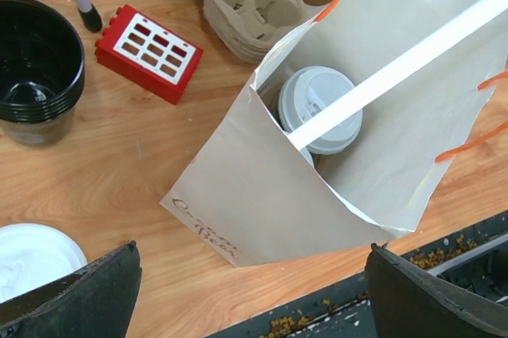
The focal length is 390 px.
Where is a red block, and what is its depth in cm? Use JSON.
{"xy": [149, 54], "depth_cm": 41.7}
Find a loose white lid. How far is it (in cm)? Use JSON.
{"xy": [19, 263], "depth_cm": 32.5}
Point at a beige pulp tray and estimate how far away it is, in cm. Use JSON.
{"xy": [255, 13], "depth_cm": 48.4}
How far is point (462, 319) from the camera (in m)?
0.08
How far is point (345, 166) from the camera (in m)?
0.38
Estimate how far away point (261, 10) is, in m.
0.48
